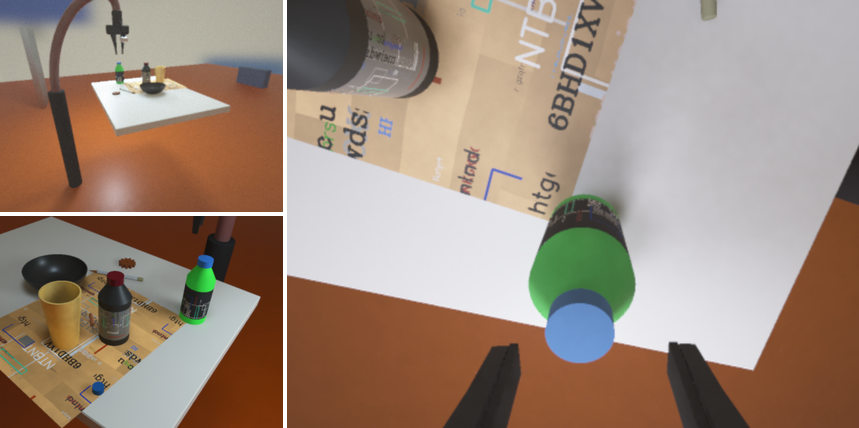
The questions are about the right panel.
The depth of the bottle seen at (581, 279) is 164mm.
The depth of the point at (758, 46) is 245mm.
The depth of the point at (805, 214) is 275mm.
The depth of the point at (327, 336) is 1112mm.
The depth of the point at (502, 48) is 253mm.
